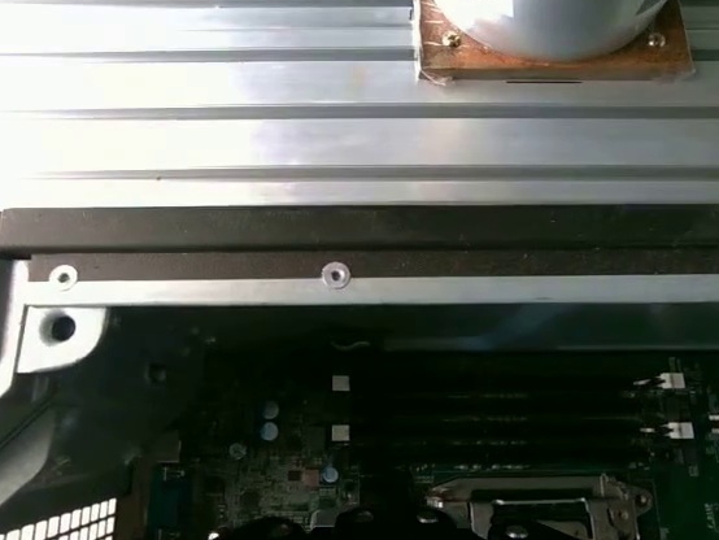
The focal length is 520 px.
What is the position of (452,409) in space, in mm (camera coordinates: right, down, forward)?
(42, 63, 230)

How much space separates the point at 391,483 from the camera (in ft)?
0.729

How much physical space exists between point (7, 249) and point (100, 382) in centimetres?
4.0

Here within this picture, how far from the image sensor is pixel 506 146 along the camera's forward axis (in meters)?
0.293

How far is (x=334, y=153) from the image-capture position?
0.957 ft

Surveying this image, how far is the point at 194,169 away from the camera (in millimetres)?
289

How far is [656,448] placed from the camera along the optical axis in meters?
0.224

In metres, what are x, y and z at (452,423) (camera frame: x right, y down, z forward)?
(0.041, 0.069, 0.228)

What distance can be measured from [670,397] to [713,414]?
2.9 centimetres

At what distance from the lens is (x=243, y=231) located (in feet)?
0.311

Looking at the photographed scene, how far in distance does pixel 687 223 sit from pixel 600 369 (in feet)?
0.523

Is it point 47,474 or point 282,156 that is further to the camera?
point 282,156

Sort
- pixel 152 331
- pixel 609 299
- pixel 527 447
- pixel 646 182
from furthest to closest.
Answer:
pixel 646 182 > pixel 527 447 > pixel 152 331 > pixel 609 299

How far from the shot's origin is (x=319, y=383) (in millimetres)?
233

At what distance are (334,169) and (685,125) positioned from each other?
205 mm

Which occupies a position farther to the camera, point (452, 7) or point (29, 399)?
point (452, 7)

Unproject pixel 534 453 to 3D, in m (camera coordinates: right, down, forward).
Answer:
(0.077, 0.081, 0.224)

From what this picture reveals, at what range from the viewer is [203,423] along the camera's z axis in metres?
0.228

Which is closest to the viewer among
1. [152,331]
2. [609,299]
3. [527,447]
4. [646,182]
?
[609,299]

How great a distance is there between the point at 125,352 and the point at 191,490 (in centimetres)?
11.6

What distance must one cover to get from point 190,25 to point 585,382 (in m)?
0.303

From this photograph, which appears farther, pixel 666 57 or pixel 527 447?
pixel 666 57

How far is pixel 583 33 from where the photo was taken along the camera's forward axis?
11.10 inches
